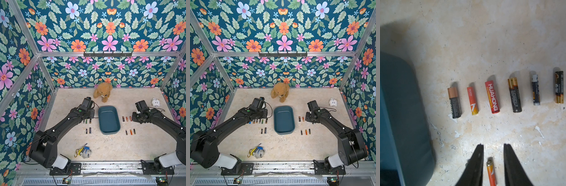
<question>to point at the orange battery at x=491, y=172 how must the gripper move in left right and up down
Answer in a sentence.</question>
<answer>Move 0.1 cm to the left and 9.6 cm down to align with the orange battery at x=491, y=172.</answer>
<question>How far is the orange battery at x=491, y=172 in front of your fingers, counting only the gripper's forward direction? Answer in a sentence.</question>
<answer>The orange battery at x=491, y=172 is 3.5 cm ahead.</answer>
